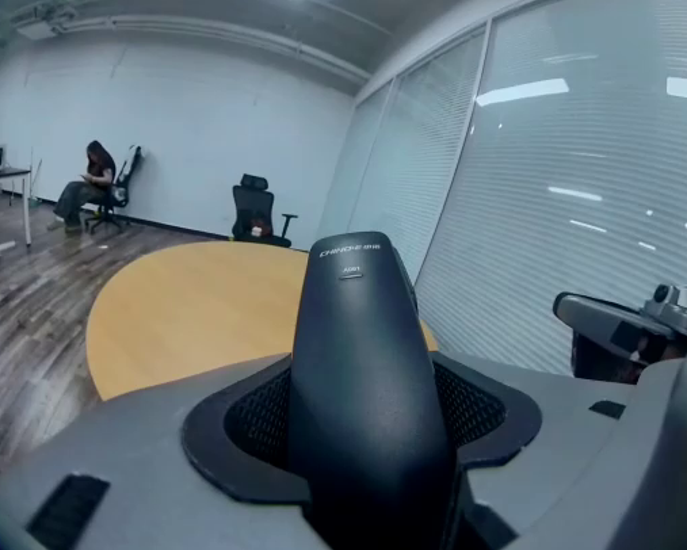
What's the spatial distance between point (541, 268) and point (229, 145), in centimetres?

331.2 cm

From the camera, how far is point (229, 145), in centimetres?

227.5 cm

depth of point (323, 179)
[centimetres]

283.3 cm

Which has the lower depth value, point (359, 374) or point (541, 268)?

point (359, 374)

how far away is point (323, 179) from point (483, 199)
[centimetres]

259.4 cm

Which sits further from the lens, point (483, 199) or point (254, 115)?

point (254, 115)

For this image, determine the depth of point (438, 340). [centimetres]

81.3 cm

For the log: distance between point (254, 115) and point (359, 374), in centimetres?

328.0 cm

